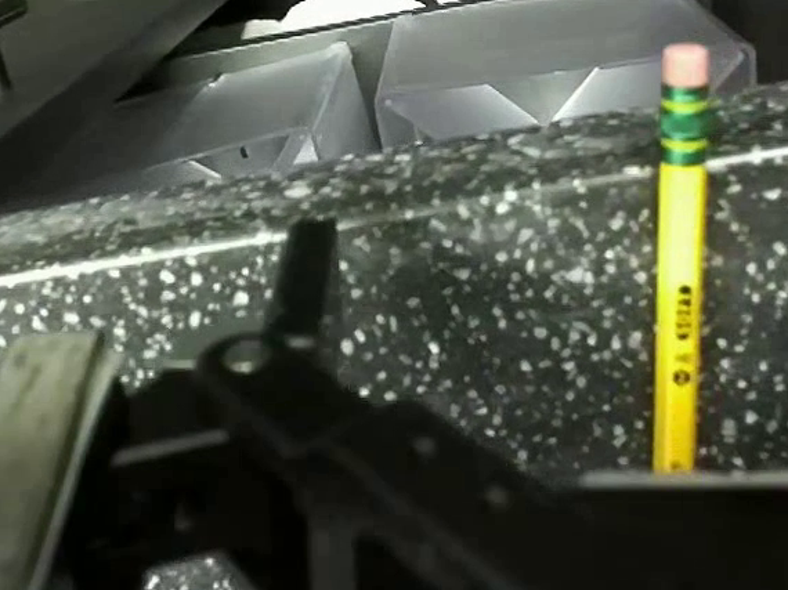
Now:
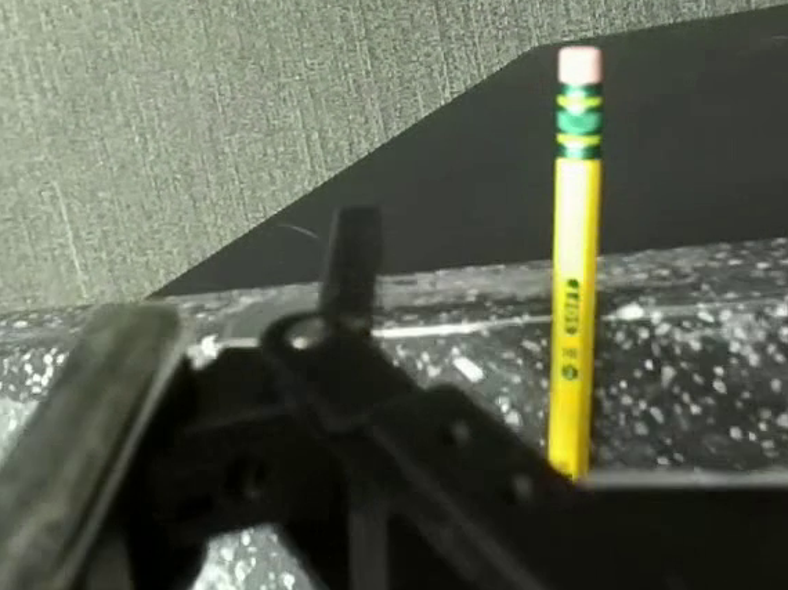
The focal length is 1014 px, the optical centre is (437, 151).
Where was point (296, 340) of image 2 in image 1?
on the gripper
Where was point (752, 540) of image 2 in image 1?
on the gripper
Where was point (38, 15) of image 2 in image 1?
out of view
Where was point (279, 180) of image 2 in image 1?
out of view
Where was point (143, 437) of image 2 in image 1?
on the gripper
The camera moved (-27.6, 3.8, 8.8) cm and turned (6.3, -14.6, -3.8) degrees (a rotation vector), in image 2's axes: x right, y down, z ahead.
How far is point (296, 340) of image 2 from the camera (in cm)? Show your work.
Same point in image 1: it moves with the camera, so can't triangulate
Estimated depth ≈ 11.6 cm
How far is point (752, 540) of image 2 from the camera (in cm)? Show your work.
Same point in image 1: it moves with the camera, so can't triangulate
Estimated depth ≈ 8.9 cm
